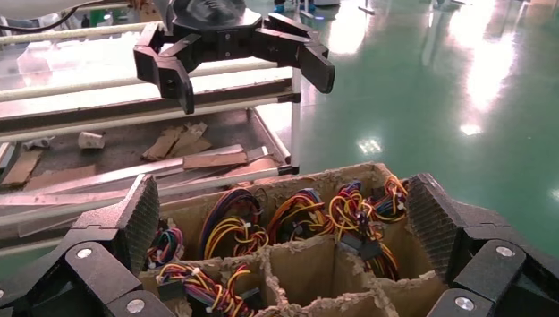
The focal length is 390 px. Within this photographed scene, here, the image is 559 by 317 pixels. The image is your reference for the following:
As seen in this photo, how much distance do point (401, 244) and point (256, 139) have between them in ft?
3.981

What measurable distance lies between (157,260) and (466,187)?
1.931m

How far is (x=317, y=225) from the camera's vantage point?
18.26 inches

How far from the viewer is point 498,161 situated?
2.210 meters

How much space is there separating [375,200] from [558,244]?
1.608 m

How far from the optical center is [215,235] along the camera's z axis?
45.9cm

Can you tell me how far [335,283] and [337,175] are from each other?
138 mm

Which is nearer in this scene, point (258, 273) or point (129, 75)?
point (258, 273)

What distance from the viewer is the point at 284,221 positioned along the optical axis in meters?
0.493

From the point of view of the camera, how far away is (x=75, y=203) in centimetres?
124.6

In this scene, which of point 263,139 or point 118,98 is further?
point 263,139

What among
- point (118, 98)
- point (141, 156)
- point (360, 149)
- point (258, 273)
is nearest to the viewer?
point (258, 273)

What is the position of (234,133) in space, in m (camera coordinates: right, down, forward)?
(-0.198, -0.107, 1.698)

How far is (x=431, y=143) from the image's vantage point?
2.370 metres

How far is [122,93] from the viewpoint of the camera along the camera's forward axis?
1.128m

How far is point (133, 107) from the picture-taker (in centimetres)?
108.3

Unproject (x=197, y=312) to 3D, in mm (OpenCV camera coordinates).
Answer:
(-80, 150, 372)

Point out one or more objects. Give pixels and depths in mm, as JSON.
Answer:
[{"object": "metal rack", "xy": [97, 123], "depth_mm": 1055}, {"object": "divided cardboard box", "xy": [321, 258], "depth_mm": 453}]
